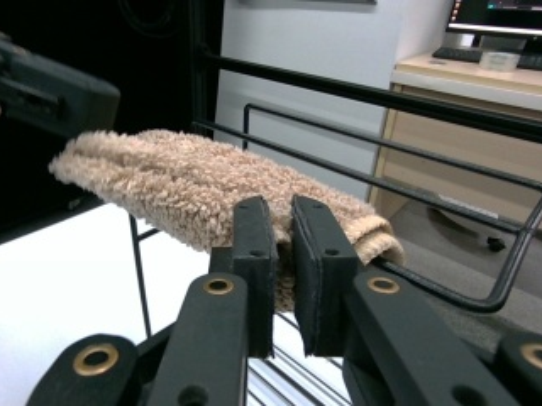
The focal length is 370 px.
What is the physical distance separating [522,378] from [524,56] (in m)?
1.566

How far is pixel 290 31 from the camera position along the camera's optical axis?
1.437 m

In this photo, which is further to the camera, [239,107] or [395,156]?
[239,107]

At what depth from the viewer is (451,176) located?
4.291 feet

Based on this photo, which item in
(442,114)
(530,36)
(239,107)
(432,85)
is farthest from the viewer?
(239,107)

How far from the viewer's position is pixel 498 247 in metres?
1.590

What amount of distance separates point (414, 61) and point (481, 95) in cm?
27.2

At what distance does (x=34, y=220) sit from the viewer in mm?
1558

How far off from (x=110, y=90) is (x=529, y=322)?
153.0 centimetres

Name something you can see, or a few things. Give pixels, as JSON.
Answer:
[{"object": "towel", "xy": [183, 181]}, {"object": "rack bar", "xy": [436, 202]}]

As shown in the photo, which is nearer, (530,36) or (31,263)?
(31,263)

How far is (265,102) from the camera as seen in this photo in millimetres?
1656

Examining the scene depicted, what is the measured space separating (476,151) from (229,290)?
1.351 metres

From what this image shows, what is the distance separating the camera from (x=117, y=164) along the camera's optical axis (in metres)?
0.155

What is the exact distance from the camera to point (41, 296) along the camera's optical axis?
1.422ft

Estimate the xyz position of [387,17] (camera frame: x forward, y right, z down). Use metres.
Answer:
(1.207, 0.371, -0.597)

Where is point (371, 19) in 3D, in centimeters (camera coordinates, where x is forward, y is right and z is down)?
(123.6, 33.0, -60.8)

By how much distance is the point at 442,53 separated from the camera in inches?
53.45
